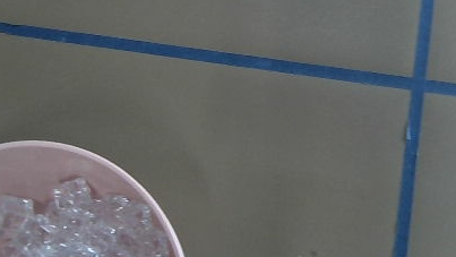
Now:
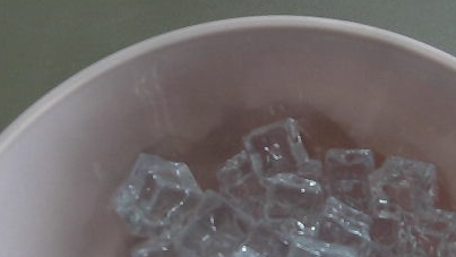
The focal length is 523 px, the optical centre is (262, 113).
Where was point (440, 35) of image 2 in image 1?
[196, 123]
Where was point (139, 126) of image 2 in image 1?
out of view
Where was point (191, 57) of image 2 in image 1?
[3, 156]
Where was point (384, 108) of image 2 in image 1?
[112, 177]
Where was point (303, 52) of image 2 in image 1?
[59, 154]
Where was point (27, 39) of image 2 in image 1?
out of view
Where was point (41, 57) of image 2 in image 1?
out of view
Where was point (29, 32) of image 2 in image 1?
out of view
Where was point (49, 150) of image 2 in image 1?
out of view
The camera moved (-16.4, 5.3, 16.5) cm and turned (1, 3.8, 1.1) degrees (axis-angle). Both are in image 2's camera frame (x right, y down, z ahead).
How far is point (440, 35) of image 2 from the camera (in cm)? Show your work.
Match in image 1: (196, 123)
Lens distortion: small
Without the rotation = (196, 123) rotated by (-1, -3.8, -1.1) degrees = (161, 134)
Parallax in x = 161 - 440 = -279 px
Pixels from centre = 161 - 262 = -101 px
Depth = (focal length · move right - pixels from centre · move ahead) / parallax = (523 · (-16.4) - (-101) · 16.5) / (-279) = (-8577.2 - (-1666.5)) / (-279) = -6910.7 / (-279) = 24.8 cm
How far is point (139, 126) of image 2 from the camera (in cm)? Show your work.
Match in image 1: out of view, so can't triangulate
Depth by eye ≈ 18.0 cm
